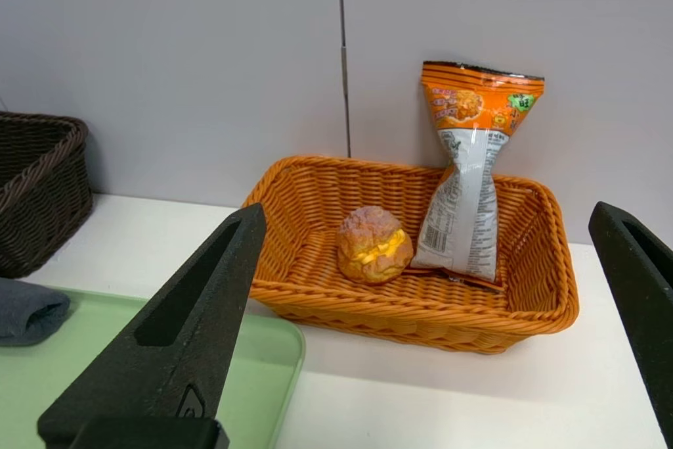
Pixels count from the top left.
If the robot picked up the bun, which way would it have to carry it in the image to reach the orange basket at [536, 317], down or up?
down

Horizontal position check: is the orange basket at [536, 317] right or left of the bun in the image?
right

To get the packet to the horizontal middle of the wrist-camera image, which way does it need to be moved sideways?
left

